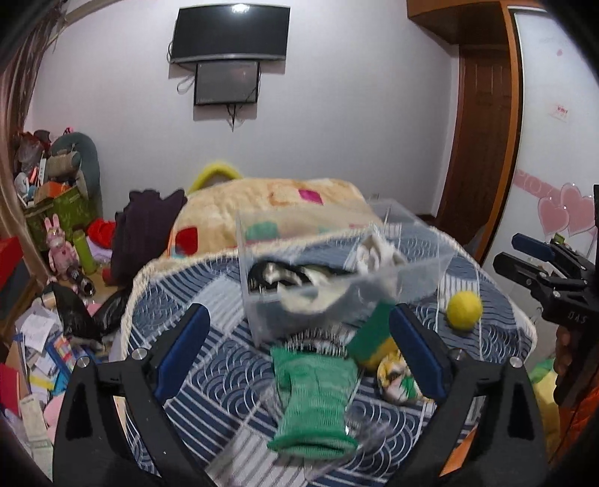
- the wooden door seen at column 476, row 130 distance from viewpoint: 147.4 cm
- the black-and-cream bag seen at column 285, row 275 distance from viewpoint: 24.5 cm
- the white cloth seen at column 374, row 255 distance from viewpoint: 26.9 cm
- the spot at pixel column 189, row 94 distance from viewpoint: 111.3 cm
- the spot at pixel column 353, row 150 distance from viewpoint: 165.8 cm
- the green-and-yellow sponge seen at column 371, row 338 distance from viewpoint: 18.8 cm
